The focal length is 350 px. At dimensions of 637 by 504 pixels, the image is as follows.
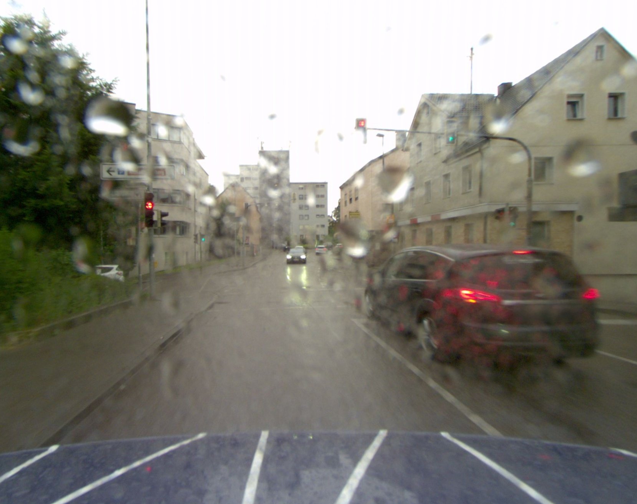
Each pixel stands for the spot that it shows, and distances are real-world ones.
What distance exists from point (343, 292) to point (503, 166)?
9.53 metres

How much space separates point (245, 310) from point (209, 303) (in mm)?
1841

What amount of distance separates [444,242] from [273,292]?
38.2 ft

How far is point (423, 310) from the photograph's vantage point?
516cm

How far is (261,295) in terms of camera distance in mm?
13365

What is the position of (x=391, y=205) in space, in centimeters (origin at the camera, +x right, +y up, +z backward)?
(655, 436, -3463)

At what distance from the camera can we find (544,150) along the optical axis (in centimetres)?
1732

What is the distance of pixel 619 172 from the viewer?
1784 centimetres

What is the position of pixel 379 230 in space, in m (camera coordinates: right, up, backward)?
(5.43, 2.06, -34.46)

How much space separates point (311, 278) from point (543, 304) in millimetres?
16131

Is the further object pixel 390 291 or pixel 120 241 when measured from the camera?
pixel 120 241

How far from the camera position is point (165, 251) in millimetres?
30464

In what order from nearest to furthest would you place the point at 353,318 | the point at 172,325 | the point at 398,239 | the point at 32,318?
the point at 32,318, the point at 172,325, the point at 353,318, the point at 398,239

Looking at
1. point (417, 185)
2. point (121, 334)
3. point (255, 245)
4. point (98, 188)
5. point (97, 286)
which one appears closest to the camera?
point (121, 334)

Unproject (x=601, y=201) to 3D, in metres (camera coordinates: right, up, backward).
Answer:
(12.33, 2.22, -17.76)

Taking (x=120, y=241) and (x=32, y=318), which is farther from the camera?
(x=120, y=241)

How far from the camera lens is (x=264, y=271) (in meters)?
26.1

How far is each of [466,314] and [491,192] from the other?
562 inches

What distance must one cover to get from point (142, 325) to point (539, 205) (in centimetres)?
1730

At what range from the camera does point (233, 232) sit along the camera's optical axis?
43.6 meters

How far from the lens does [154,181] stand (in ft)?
33.6

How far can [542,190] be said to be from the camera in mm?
17383

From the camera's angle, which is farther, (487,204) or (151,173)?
(487,204)
